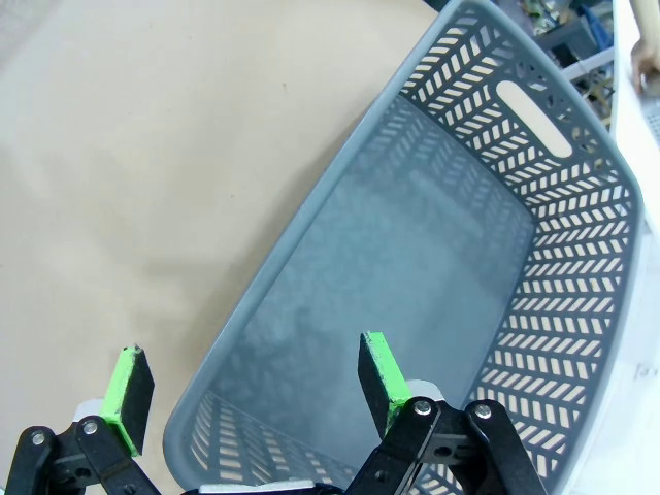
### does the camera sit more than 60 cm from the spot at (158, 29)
no

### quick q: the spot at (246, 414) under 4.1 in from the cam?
no

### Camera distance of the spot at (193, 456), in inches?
roughly 4.7 in

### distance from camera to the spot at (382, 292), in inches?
roughly 10.7 in

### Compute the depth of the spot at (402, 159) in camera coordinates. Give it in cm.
roughly 28.9 cm

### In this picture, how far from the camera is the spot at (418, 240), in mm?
roughly 286 mm

